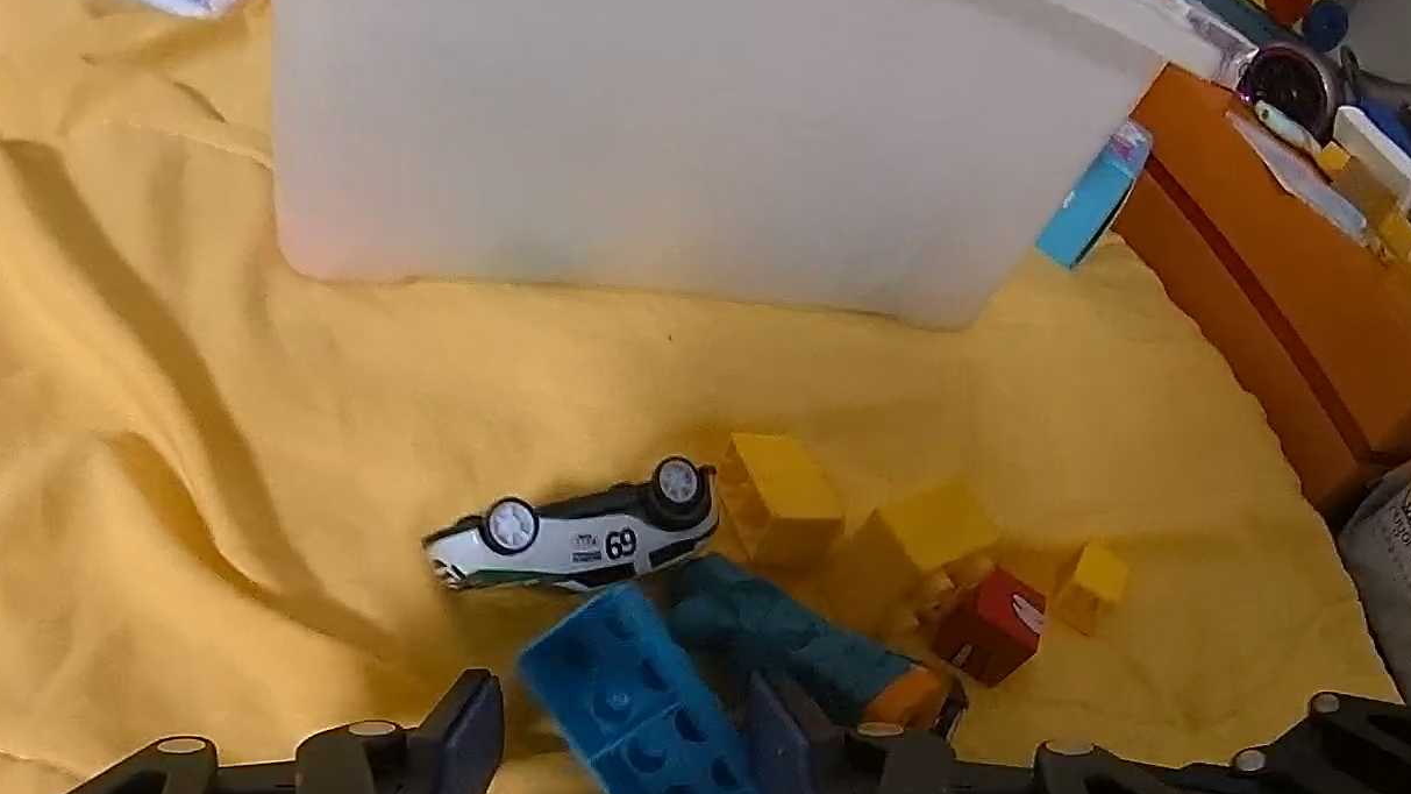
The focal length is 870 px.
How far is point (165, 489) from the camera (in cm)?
16.6
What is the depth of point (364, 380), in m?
0.21
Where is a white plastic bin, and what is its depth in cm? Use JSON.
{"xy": [681, 51], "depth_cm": 18.4}
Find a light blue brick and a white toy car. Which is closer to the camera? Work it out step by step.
Light blue brick: pixel (643, 735), depth ≈ 14.8 cm
White toy car: pixel (578, 534), depth ≈ 17.2 cm
Compare the depths: 14.8 < 17.2
Answer: light blue brick
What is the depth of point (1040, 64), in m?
0.19
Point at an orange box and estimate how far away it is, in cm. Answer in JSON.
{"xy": [1322, 288], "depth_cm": 28.8}
